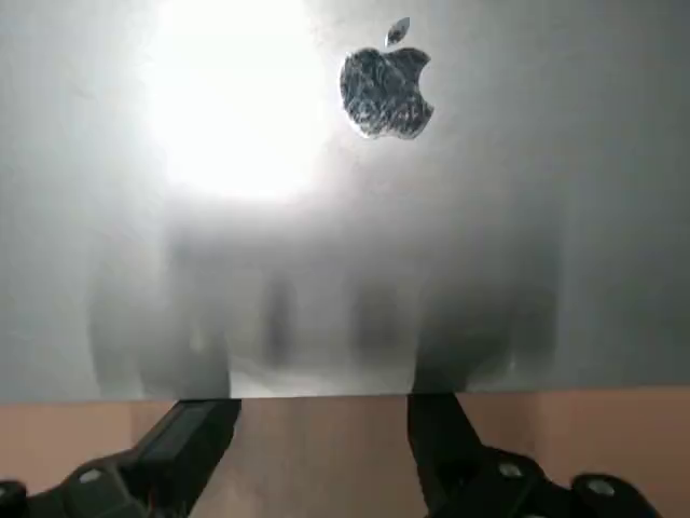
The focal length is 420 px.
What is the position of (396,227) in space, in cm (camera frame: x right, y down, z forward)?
(1.4, -1.0, 12.0)

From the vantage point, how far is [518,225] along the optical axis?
0.391ft

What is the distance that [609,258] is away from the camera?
12.2cm

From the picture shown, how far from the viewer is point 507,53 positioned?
10.9 centimetres

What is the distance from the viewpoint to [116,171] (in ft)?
0.386

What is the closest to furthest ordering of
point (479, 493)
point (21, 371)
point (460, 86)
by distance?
point (479, 493), point (460, 86), point (21, 371)

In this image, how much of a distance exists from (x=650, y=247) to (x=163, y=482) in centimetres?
14.3

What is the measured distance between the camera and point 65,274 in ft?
0.409

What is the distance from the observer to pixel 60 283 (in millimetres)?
125

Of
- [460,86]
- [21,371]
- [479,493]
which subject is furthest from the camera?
[21,371]

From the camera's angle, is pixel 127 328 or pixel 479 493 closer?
pixel 479 493

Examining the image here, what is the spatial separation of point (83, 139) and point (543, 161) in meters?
0.129

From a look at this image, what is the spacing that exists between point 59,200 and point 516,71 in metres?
0.133

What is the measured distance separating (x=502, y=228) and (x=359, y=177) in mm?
44

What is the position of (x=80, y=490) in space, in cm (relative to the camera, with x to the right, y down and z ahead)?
(-5.3, 4.5, 8.2)

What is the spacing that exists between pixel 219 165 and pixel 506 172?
0.080 meters

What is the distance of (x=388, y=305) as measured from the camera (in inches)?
4.91

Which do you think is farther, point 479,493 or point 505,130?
point 505,130

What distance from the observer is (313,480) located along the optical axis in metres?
0.146

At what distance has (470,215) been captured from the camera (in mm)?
119

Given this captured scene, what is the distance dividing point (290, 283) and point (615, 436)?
120 mm

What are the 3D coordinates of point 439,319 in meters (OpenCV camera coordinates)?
(0.027, 0.017, 0.126)
